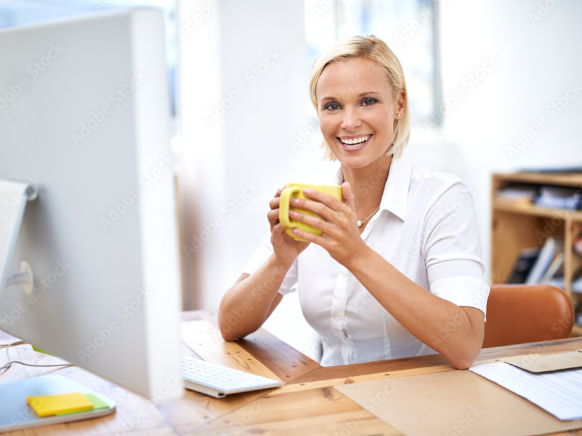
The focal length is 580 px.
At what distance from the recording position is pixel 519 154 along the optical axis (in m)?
3.31

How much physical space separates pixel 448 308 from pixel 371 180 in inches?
18.7

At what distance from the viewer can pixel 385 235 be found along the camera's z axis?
1351 mm

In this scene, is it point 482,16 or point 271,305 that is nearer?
point 271,305

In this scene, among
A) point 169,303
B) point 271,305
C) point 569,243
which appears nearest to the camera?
point 169,303

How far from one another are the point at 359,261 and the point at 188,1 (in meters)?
2.27

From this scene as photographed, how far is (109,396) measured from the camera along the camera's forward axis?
0.95 m

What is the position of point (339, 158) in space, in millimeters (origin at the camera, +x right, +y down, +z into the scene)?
(120, -148, 1431)

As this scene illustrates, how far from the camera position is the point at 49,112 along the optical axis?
75 cm

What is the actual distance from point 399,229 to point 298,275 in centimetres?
29

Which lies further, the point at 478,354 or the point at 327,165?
the point at 327,165

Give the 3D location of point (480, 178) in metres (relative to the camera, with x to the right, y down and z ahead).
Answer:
(1.17, -0.24, 3.59)

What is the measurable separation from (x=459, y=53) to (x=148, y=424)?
343cm

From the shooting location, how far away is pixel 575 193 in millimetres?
2613

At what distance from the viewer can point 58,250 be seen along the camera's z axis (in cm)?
77

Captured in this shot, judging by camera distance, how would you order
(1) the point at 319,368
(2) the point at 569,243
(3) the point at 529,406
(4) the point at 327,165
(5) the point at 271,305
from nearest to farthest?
(3) the point at 529,406 → (1) the point at 319,368 → (5) the point at 271,305 → (2) the point at 569,243 → (4) the point at 327,165

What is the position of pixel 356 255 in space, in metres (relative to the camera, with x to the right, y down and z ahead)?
(0.12, 0.07, 1.04)

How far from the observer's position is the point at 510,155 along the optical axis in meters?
3.35

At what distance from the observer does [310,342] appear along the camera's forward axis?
1.56 m

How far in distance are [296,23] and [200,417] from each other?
2.42 meters

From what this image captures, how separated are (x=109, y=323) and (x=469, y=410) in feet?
1.78

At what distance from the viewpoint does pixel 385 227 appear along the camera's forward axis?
136 centimetres

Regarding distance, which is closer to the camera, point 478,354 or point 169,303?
point 169,303
